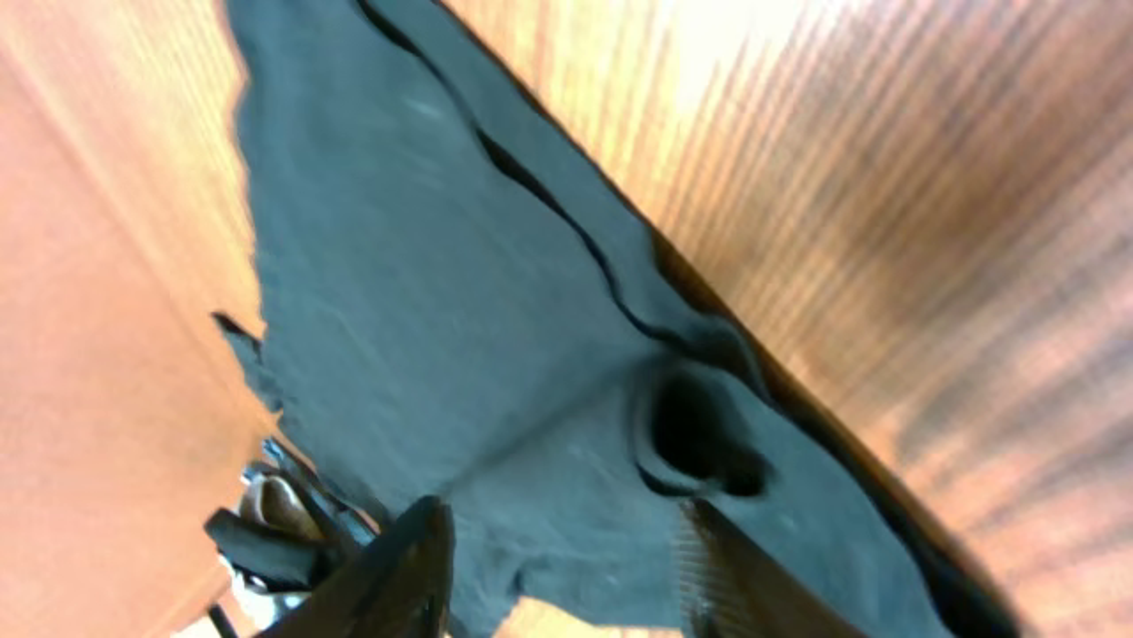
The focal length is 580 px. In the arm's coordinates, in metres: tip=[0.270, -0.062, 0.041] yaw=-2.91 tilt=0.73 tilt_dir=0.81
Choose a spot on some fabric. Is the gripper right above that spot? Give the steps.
Fabric: pixel (485, 337)
Going straight down, the gripper lands at: (706, 341)
Gap right in the picture ~ -0.071 m
Gap up in the picture ~ -0.048 m
Picture right, in the arm's axes = (cos(yaw), sin(yaw)) = (cos(-2.91), sin(-2.91)) = (-0.973, -0.230)
Picture up, in the arm's axes = (-sin(yaw), cos(yaw)) = (0.230, -0.973)
Move = gap right * picture right + gap up * picture up = -0.071 * (-0.973, -0.230) + (-0.048) * (0.230, -0.973) = (0.058, 0.063) m
Goal = tip + move = (0.270, -0.062) + (0.058, 0.063) = (0.328, 0.001) m
Length of the move = sqrt(0.058**2 + 0.063**2) = 0.086 m
Lined up (within 0.02 m)? 0.086 >= 0.02, so no
